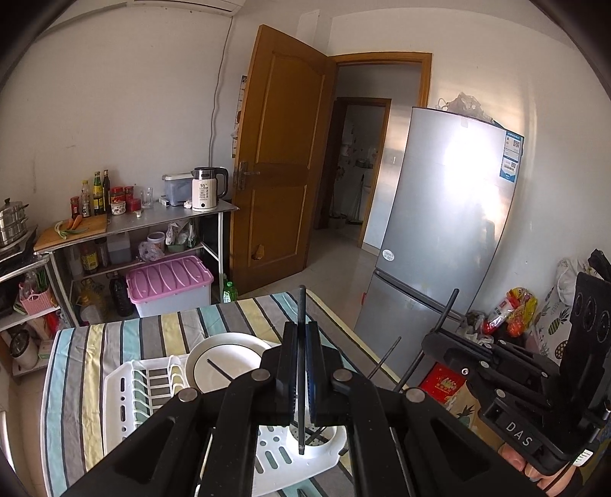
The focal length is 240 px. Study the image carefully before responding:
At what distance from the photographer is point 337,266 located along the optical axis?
2.50 meters

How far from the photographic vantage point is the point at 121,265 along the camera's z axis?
1.15 m

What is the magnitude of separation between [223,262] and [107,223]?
78.2 centimetres

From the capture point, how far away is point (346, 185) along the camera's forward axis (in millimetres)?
3632

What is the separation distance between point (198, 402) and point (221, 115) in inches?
71.10

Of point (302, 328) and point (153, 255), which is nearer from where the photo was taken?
point (302, 328)

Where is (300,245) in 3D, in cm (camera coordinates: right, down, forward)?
(-2.3, -19.4, 207.4)

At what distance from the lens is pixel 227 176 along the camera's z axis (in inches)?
46.51

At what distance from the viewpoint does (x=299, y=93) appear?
1.32 metres

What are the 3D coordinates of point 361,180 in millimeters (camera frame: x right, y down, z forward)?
(1000, -1496, 3769)

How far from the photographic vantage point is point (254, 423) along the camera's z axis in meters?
0.06

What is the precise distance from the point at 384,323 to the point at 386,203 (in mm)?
2002

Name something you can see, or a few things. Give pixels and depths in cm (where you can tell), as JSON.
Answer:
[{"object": "white round plastic utensil cup", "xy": [319, 445], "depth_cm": 25.3}, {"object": "thin black chopstick", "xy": [301, 367]}, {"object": "white plastic dish rack", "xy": [130, 393], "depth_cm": 28.9}]

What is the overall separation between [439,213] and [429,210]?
4.4 centimetres

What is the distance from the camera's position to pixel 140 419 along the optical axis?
0.26 m

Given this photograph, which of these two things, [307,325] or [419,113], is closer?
[307,325]

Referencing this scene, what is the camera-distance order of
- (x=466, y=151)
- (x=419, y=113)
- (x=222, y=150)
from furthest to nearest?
(x=222, y=150) → (x=419, y=113) → (x=466, y=151)

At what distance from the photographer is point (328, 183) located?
3.21m
